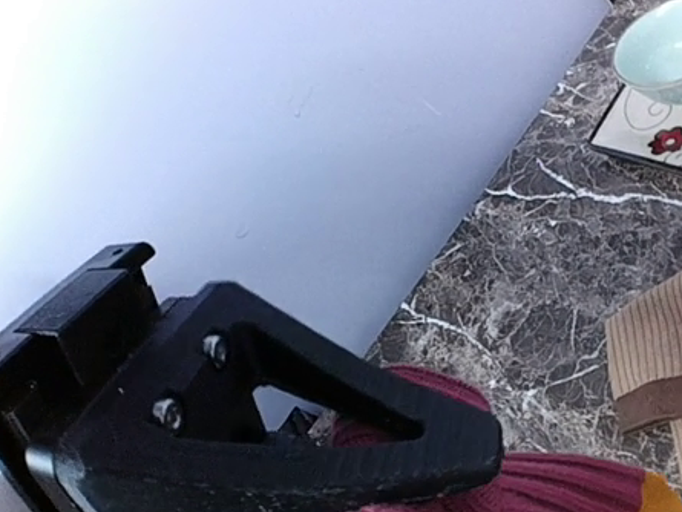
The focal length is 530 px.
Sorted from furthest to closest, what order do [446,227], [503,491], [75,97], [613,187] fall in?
[446,227] > [75,97] > [613,187] > [503,491]

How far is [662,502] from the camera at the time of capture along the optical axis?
107 mm

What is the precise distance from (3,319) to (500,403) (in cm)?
52.1

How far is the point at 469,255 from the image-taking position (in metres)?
0.542

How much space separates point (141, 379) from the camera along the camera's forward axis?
0.315ft

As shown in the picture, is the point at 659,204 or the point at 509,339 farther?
the point at 509,339

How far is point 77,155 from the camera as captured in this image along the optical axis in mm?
488

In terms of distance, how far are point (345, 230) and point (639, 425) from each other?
386 mm

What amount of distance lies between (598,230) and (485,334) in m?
0.139

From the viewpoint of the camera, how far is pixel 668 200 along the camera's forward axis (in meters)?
0.367

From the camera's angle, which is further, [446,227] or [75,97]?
[446,227]

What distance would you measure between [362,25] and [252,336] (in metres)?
0.501

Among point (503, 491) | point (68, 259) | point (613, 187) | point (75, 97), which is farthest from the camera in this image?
point (68, 259)

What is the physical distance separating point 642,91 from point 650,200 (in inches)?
3.61

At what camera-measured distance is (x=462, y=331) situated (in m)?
0.487

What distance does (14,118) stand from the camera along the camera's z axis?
0.456 metres

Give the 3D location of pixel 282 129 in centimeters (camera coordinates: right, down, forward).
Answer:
(-6.2, -13.4, 54.5)

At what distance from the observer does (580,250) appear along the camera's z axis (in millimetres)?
421

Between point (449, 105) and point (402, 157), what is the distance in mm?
86

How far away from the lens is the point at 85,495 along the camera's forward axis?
0.256ft

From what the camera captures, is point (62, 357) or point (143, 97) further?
point (143, 97)

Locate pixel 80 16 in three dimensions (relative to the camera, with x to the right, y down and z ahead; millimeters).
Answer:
(-263, -241, 447)

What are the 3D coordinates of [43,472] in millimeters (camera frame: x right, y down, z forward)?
(-55, 38, 80)
